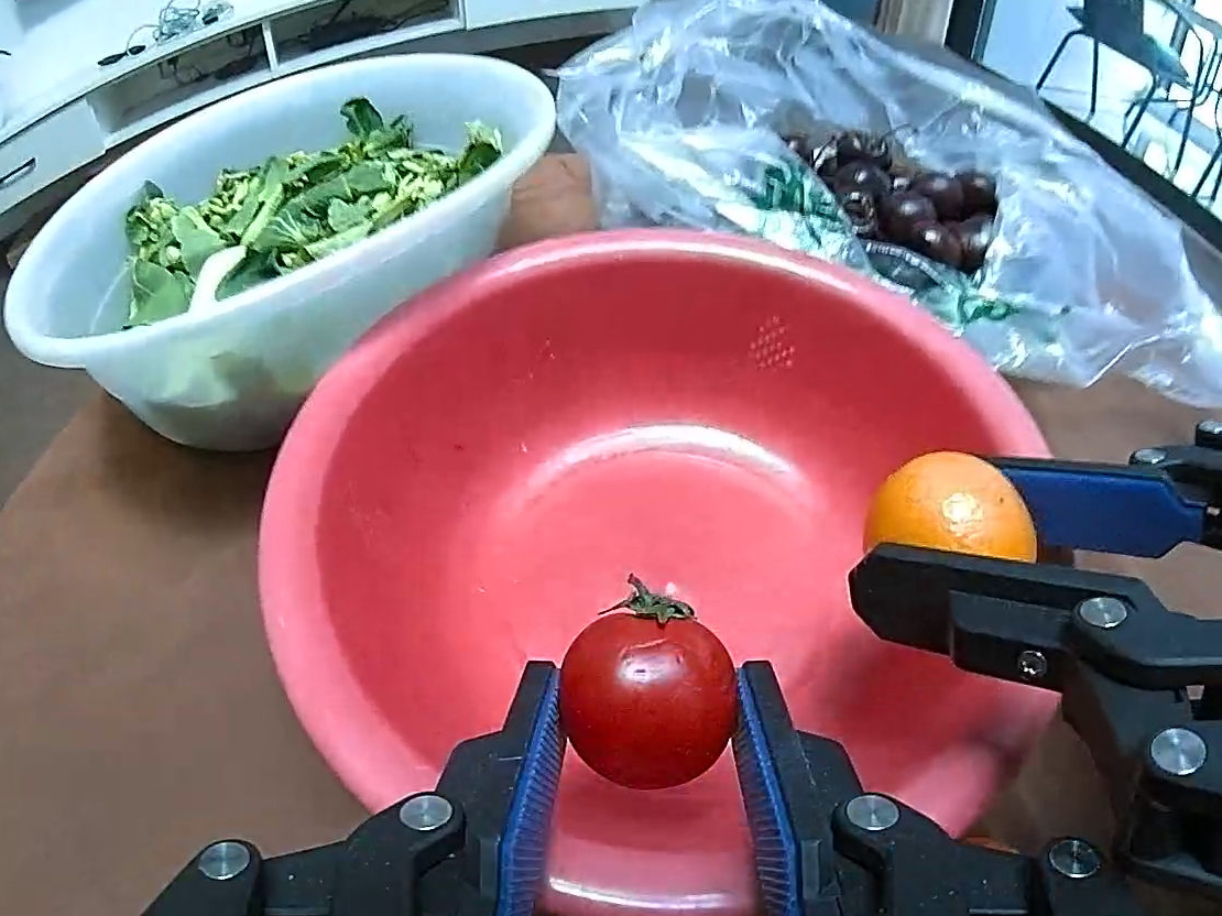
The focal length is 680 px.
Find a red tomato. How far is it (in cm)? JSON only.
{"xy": [645, 677], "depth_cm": 10.7}
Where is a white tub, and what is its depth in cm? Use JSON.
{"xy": [224, 379], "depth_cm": 17.7}
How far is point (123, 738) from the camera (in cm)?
15.9
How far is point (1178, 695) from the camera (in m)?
0.065
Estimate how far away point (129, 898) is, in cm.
13.0
